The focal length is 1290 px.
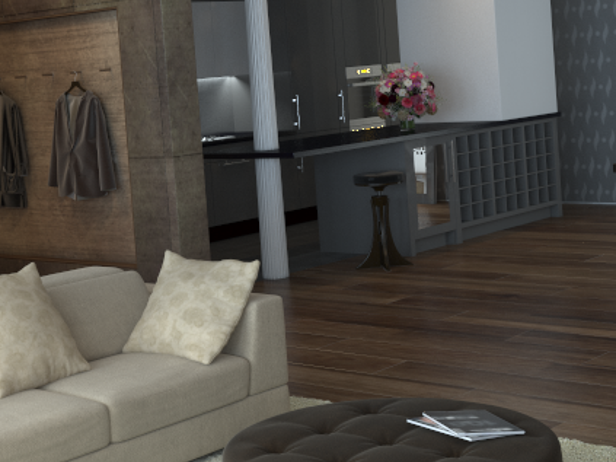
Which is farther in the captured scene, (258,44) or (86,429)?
(258,44)

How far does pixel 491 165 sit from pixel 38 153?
3.92 m

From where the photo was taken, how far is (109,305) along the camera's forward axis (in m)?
5.48

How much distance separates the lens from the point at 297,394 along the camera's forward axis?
6160 millimetres

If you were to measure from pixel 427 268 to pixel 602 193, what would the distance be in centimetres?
363

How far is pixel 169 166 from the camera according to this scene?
8.01 metres

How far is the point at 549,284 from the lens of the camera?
8.53 m

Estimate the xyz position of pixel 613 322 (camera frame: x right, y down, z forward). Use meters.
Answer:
(1.67, 0.49, 7.30)

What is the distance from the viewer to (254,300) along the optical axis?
211 inches

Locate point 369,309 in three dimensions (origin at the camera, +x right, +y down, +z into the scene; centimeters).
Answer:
(37, 48, 808)

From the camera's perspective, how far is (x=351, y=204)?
10.4 m

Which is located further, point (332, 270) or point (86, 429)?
point (332, 270)

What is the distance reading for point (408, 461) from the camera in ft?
12.8

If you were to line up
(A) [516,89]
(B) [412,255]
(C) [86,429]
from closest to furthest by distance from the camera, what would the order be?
(C) [86,429] < (B) [412,255] < (A) [516,89]

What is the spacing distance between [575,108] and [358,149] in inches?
125

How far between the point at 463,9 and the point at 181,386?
6.74 metres

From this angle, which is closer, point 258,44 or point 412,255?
point 258,44

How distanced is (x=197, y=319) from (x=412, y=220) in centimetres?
498

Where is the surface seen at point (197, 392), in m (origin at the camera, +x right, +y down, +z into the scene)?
(-0.43, 0.62, 5.05)

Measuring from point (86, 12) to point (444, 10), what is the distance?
3875 millimetres

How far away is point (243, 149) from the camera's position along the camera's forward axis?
31.5ft

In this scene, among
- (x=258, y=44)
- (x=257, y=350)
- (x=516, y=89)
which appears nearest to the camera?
(x=257, y=350)

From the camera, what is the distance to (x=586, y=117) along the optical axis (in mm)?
12453
